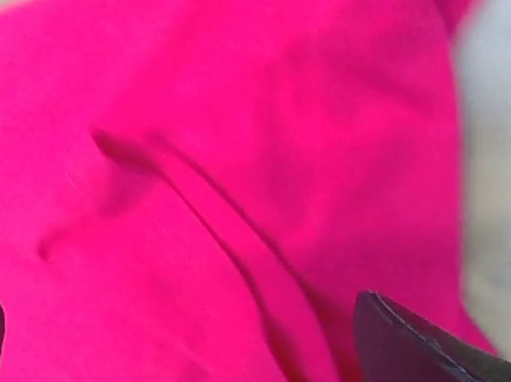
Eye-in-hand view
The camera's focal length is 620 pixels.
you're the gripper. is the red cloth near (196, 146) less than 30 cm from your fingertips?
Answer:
yes
